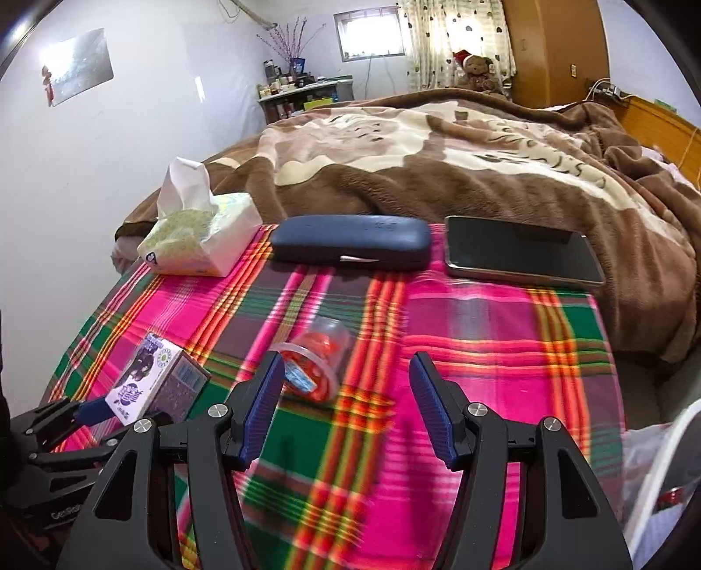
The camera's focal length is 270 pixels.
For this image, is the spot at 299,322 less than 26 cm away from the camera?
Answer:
Yes.
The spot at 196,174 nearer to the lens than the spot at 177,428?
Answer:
No.
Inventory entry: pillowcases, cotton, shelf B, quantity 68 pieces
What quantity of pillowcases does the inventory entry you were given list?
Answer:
68 pieces
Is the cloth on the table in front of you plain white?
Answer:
No, the cloth has a colourful plaid pattern.
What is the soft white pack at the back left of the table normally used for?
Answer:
Dispensing tissues
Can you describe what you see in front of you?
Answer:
I see a bedroom where a table with a bright plaid cloth holds a tissue pack, a dark case, a phone-like device, a small box and a clear container, with a bed covered by a brown blanket behind it.
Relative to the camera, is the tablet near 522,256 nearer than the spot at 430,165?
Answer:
Yes.
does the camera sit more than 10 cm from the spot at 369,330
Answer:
Yes.
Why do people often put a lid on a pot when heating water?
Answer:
A lid keeps the heat in, so the water boils sooner.
